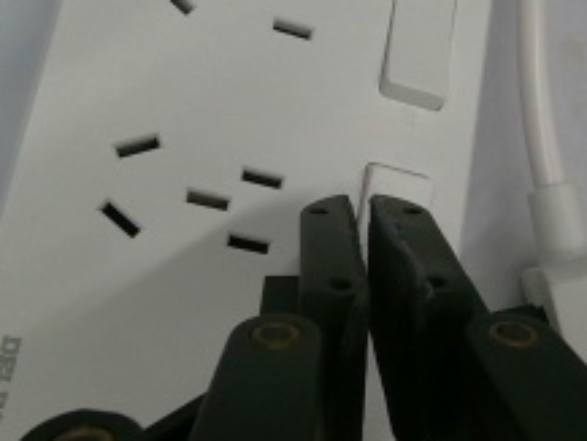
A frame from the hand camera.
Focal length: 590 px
Which of the strip located at (190, 90) and the spot at pixel (485, 355) is at the front, depth-wise?
A: the strip located at (190, 90)
B: the spot at pixel (485, 355)
Answer: B
Tell me the distance from the camera to the spot at pixel (44, 82).
A: 5 centimetres
B: 16 centimetres
C: 7 centimetres
D: 11 centimetres
Answer: D
How far off is the strip located at (190, 90) from the spot at pixel (398, 87)?
A: 4 centimetres
B: 7 centimetres
Answer: A
Pick the farther one: the spot at pixel (353, 358) or the spot at pixel (398, 87).
A: the spot at pixel (398, 87)
B: the spot at pixel (353, 358)
Answer: A
What is the distance between the spot at pixel (166, 409) and the spot at pixel (44, 82), measured point to point?
A: 6 centimetres
B: 11 centimetres
Answer: A
How far does the camera sit from the spot at pixel (142, 390)?
A: 22 centimetres
B: 10 centimetres
Answer: B
Camera distance of the spot at pixel (166, 409)?
A: 3 centimetres
B: 5 centimetres
C: 20 centimetres
D: 10 centimetres
Answer: D
